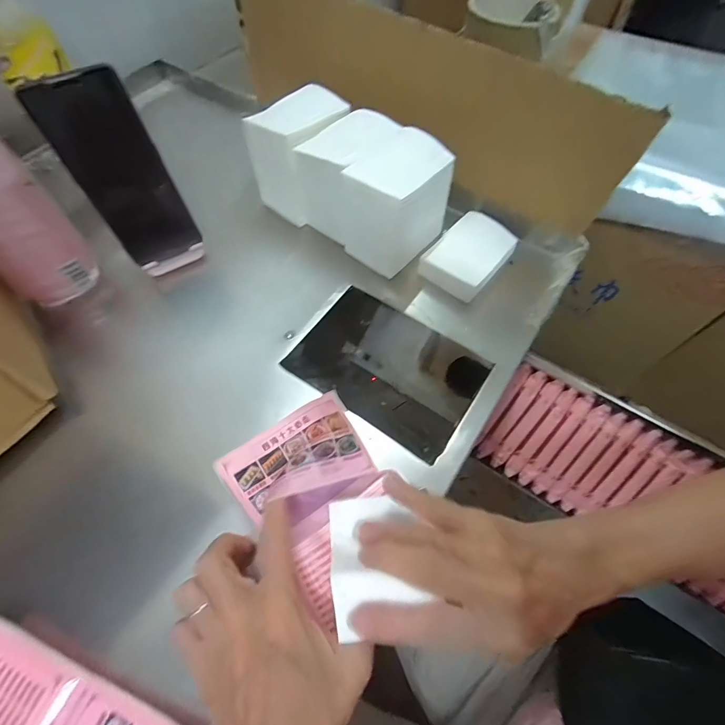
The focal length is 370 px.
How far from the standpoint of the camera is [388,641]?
0.210 m

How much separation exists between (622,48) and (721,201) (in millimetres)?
363

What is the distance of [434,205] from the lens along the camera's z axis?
384 mm

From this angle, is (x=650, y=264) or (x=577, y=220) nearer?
(x=577, y=220)

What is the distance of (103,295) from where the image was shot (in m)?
0.413

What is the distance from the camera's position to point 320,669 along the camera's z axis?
204mm

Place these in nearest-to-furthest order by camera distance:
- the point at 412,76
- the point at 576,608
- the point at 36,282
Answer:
the point at 576,608 → the point at 36,282 → the point at 412,76

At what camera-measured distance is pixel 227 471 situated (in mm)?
287

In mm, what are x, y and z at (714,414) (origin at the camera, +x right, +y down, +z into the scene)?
(551, 82, 574)

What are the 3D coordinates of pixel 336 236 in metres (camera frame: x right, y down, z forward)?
(-0.030, -0.145, 0.422)

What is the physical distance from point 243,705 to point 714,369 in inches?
27.10

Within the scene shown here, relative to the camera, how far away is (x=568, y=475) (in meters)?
0.387

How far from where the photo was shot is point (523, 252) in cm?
43.3

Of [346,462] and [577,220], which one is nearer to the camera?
[346,462]

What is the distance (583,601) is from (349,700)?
0.154 m

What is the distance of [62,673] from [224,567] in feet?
0.380

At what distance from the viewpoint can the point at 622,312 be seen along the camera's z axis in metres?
0.556

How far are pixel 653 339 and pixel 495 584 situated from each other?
1.742ft

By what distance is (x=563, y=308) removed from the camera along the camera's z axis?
0.611m

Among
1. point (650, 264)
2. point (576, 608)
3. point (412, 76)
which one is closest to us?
point (576, 608)

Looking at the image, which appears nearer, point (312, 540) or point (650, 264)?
point (312, 540)

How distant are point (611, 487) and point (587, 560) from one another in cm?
16.8

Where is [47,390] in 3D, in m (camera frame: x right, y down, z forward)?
(-0.273, 0.024, 0.318)
